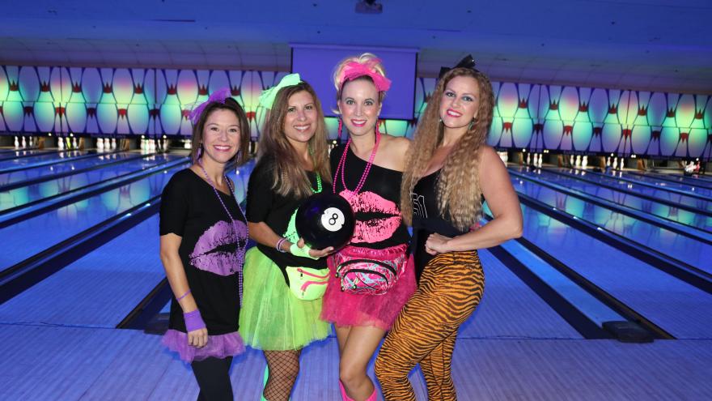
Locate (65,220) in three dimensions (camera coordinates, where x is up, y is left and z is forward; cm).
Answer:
(-18, 263, 453)

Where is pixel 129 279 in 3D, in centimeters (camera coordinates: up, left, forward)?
(-49, 142, 312)

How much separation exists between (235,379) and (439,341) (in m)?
1.00

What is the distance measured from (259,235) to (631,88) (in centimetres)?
1363

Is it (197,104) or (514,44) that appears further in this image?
(514,44)

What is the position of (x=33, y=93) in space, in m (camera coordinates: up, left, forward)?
(2.59, 7.82, 12.13)

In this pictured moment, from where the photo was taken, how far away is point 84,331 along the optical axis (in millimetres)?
2346

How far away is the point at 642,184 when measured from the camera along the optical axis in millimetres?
9195

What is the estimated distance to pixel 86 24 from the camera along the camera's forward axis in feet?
28.8

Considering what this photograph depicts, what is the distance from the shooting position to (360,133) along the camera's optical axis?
5.11 ft

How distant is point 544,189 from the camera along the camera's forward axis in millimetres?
7895

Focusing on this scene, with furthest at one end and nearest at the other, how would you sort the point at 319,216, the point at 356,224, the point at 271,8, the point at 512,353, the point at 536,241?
the point at 271,8 > the point at 536,241 > the point at 512,353 > the point at 356,224 > the point at 319,216

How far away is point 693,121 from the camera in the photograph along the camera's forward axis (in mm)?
12711

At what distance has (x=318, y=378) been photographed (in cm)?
207

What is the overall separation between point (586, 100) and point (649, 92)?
1.65 meters

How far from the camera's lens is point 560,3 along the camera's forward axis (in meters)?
6.95

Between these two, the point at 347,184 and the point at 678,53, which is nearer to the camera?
the point at 347,184

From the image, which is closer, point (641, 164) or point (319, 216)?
point (319, 216)

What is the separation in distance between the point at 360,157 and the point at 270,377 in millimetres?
749

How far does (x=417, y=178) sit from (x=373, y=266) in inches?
11.8

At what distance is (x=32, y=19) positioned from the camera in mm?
8359

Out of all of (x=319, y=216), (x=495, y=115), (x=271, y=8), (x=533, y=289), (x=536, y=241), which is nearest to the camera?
(x=319, y=216)

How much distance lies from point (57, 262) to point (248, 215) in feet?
8.22
